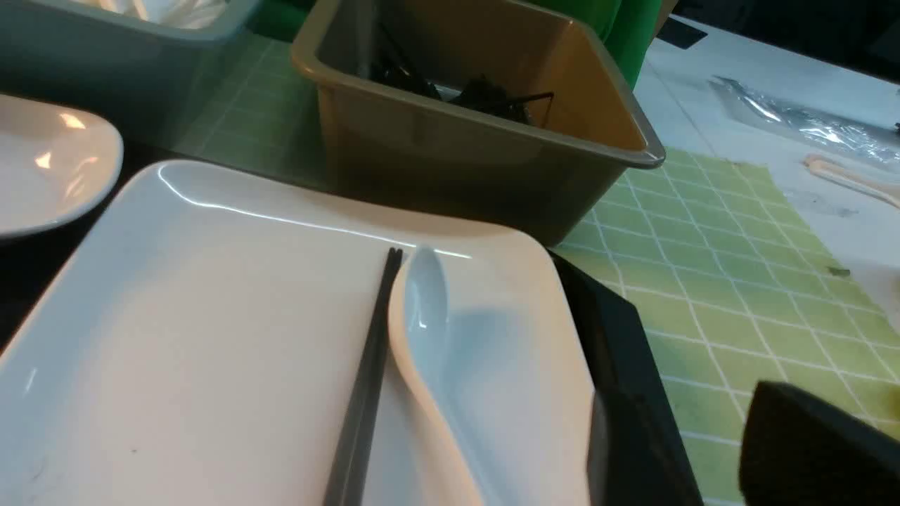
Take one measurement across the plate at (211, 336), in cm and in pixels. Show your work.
Physical span ≈ 25.1 cm
Opposite edges: (16, 333), (576, 333)
Span in pixels = 576 - 16 = 560 px
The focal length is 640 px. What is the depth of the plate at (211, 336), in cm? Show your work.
Depth = focal length × physical span / span in pixels = 640 × 25.1 / 560 = 28.7 cm
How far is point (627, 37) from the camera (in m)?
0.62
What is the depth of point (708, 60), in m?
0.97
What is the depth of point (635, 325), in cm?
32.8
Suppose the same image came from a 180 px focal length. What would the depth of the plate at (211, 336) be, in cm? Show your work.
Depth = focal length × physical span / span in pixels = 180 × 25.1 / 560 = 8.1 cm
